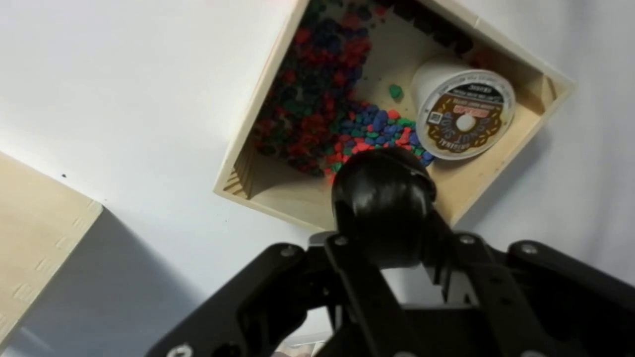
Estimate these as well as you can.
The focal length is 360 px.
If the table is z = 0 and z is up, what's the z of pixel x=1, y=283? about 8.5 centimetres
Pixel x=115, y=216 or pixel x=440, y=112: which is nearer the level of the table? pixel x=115, y=216
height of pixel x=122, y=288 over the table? about 0.0 centimetres
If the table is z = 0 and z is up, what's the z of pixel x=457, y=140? about 4.8 centimetres
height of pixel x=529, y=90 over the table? about 5.0 centimetres
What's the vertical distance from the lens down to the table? about 22.4 centimetres
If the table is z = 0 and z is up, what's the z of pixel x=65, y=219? about 2.8 centimetres
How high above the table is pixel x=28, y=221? about 4.2 centimetres
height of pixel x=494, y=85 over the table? about 5.3 centimetres
